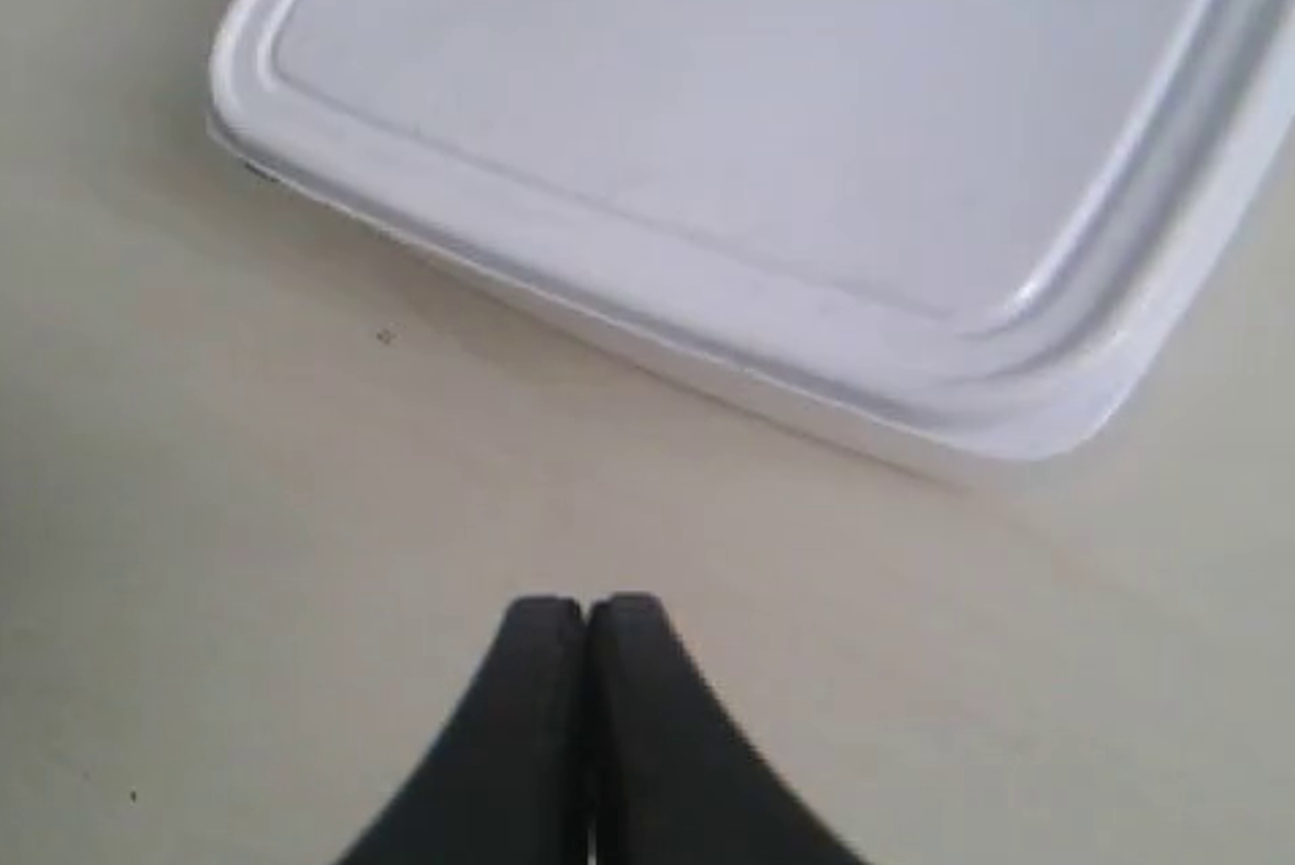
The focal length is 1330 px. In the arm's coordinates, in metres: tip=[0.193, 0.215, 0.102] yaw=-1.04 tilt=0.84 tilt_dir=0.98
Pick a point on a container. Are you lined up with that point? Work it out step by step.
Container: pixel (792, 25)
Going straight down, the gripper lands at: (886, 777)
Gap right in the picture: about -0.008 m
Gap up in the picture: about 0.151 m
Picture right, in the arm's axes = (cos(yaw), sin(yaw)) = (cos(-1.04), sin(-1.04)) = (0.506, -0.862)
Picture up, in the arm's axes = (-sin(yaw), cos(yaw)) = (0.862, 0.506)
Move = gap right * picture right + gap up * picture up = -0.008 * (0.506, -0.862) + 0.151 * (0.862, 0.506) = (0.126, 0.083) m
Goal = tip + move = (0.193, 0.215) + (0.126, 0.083) = (0.319, 0.298) m
Length of the move = sqrt(0.126^2 + 0.083^2) = 0.151 m
Lined up (within 0.02 m)? 0.151 >= 0.02, so no
